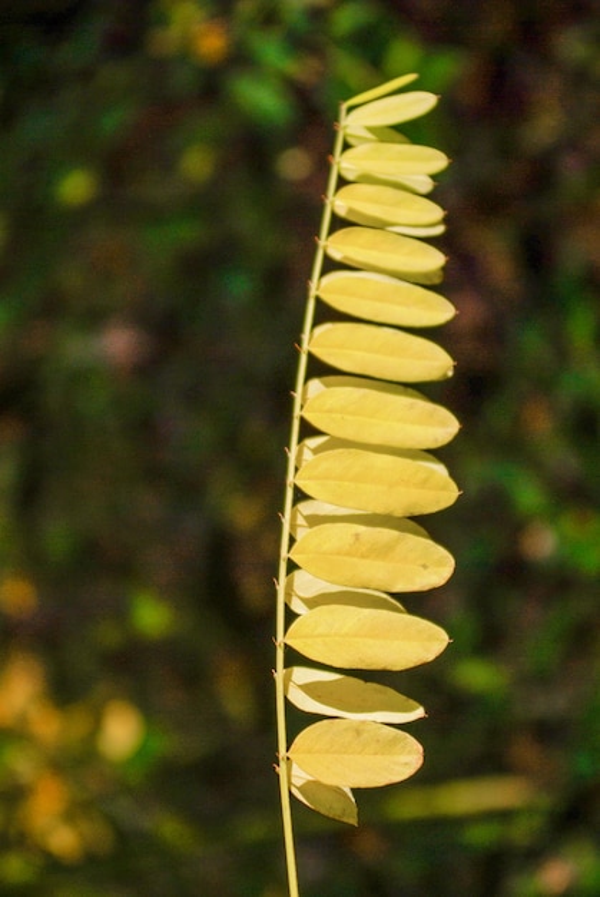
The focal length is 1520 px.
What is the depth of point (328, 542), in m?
0.341
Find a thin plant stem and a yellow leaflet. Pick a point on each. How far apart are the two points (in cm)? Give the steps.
Thin plant stem: at (287, 523), depth ≈ 33.7 cm
Yellow leaflet: at (365, 638), depth ≈ 33.5 cm
Offset in the image plane ≈ 3.1 cm
Depth offset = 33.7 − 33.5 = 0.2 cm
Total distance = √(offset in the image plane² + depth offset²) = √(3.1² + 0.2²) = 3.1 cm
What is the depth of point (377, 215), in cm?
36.9
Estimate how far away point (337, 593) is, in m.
0.349
